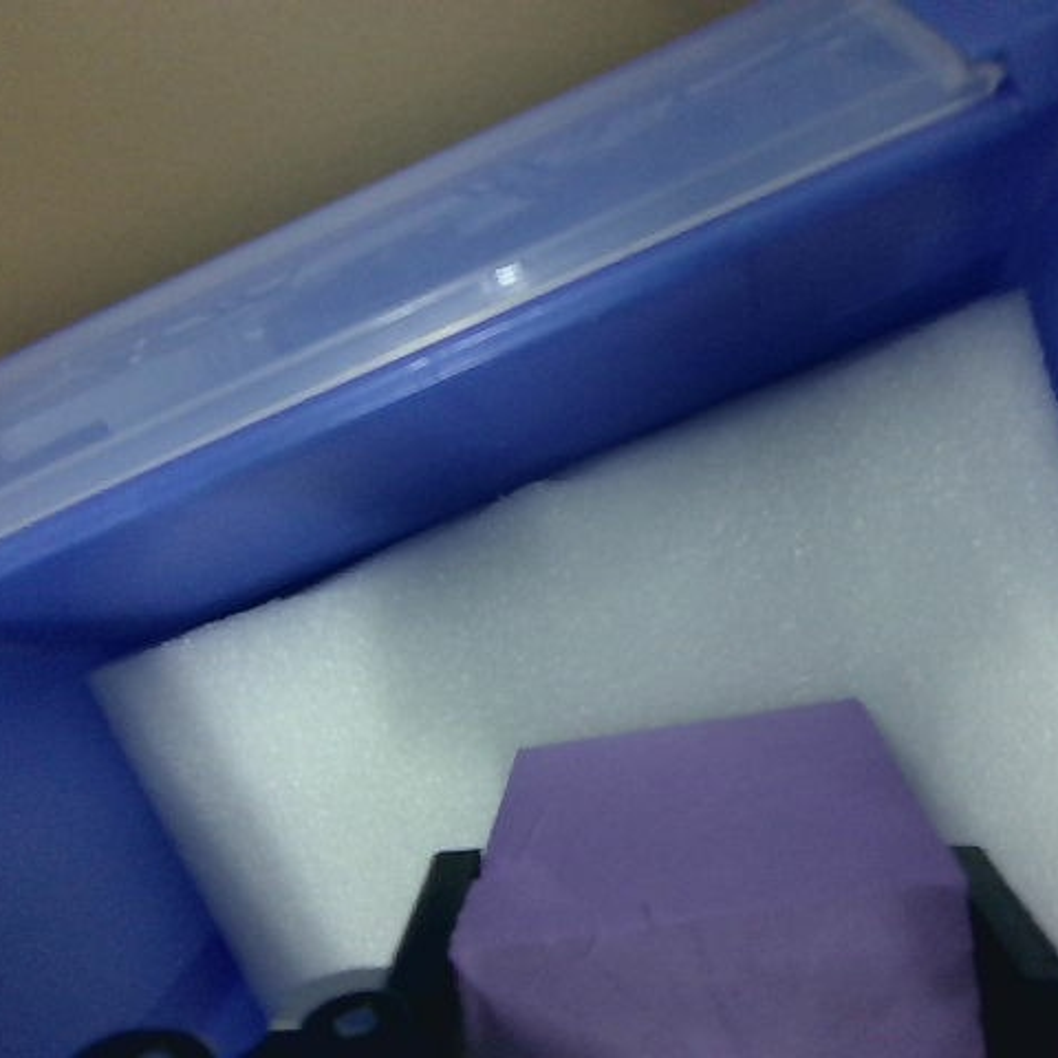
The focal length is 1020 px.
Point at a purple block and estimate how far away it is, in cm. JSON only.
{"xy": [730, 887], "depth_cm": 12.8}
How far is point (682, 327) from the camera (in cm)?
15.2
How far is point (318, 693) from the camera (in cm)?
18.2
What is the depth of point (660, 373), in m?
0.16
